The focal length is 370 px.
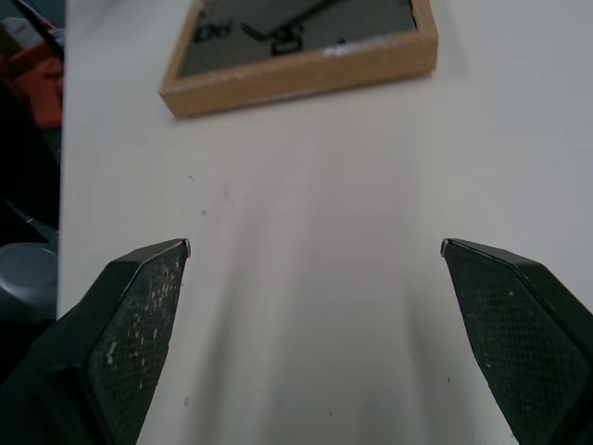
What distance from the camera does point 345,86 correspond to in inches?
7.67

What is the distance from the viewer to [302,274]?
152 millimetres

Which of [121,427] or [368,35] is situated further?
[368,35]

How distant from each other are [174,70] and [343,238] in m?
0.150

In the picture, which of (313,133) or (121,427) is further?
(313,133)

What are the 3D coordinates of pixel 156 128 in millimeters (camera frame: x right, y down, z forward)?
(-85, -59, 229)

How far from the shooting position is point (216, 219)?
0.587ft

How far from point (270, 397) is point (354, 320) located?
4.1 cm

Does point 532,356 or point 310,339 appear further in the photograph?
point 310,339

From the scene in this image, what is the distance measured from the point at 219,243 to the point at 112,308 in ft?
0.359

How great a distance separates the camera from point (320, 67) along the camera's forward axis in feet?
0.610

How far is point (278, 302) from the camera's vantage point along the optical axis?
14.9cm

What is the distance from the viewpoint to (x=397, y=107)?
18.0 cm

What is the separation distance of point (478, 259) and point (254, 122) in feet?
0.493

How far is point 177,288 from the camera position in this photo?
9.4 centimetres

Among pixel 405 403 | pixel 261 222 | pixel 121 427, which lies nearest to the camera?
pixel 121 427

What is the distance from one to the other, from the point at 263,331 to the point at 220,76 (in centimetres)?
13.8

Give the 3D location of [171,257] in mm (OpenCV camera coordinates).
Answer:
(-29, 9, 90)

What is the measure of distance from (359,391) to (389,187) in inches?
3.27

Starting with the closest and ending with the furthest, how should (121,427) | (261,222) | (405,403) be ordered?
(121,427) → (405,403) → (261,222)

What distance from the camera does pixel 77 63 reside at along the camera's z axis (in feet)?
1.014

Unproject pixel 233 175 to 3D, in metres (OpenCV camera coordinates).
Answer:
(-0.030, -0.024, 0.189)

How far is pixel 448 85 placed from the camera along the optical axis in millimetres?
178
